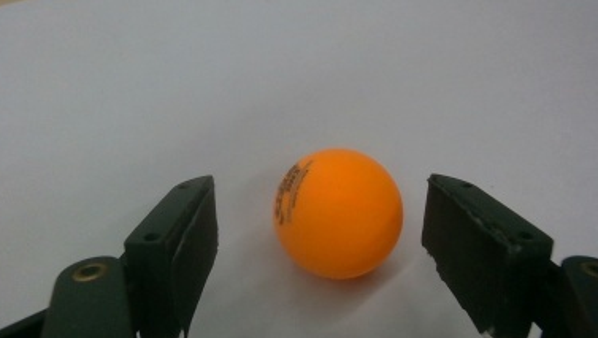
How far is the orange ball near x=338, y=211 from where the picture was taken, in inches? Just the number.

3.7

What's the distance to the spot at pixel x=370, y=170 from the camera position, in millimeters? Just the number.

100

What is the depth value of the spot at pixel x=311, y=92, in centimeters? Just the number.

16.8

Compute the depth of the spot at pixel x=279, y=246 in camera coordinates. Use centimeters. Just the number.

12.4

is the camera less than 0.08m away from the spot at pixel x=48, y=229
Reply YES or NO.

NO

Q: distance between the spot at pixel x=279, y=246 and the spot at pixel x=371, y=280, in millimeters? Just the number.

34

